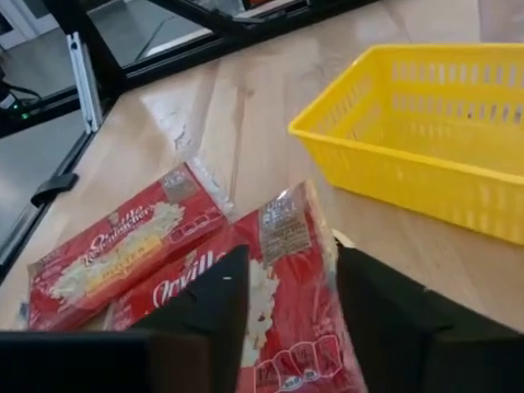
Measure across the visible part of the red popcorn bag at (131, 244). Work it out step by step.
Actual span ≈ 16.7 cm
Endpoints: (28, 314), (216, 187)
Span in the image = √((216 − 28)² + (314 − 187)²) = 227 px
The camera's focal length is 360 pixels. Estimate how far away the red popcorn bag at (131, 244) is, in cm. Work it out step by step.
Depth = focal length × actual span / span in the image = 360 × 16.7 / 227 = 26.5 cm
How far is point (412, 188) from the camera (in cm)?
19.5
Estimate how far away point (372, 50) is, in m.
0.263
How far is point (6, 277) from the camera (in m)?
0.327
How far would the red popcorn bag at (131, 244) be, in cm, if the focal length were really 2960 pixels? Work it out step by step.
Depth = focal length × actual span / span in the image = 2960 × 16.7 / 227 = 217.8 cm
